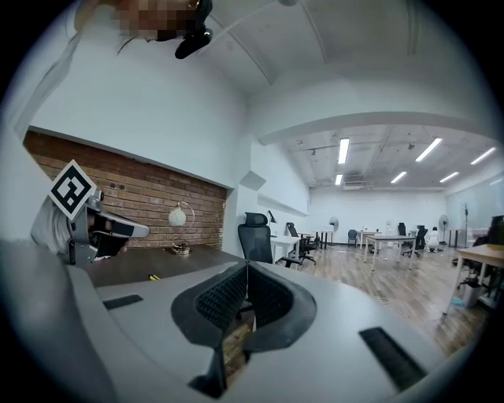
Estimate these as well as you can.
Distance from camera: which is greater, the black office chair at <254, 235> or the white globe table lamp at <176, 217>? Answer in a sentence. Between the white globe table lamp at <176, 217> and the black office chair at <254, 235>, the one that lies farther from the camera is the black office chair.
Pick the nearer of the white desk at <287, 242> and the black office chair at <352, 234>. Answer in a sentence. Between the white desk at <287, 242> and the black office chair at <352, 234>, the one closer to the camera is the white desk.
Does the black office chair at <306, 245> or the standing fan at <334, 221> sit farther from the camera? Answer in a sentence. Of the black office chair at <306, 245> and the standing fan at <334, 221>, the more distant from the viewpoint is the standing fan.
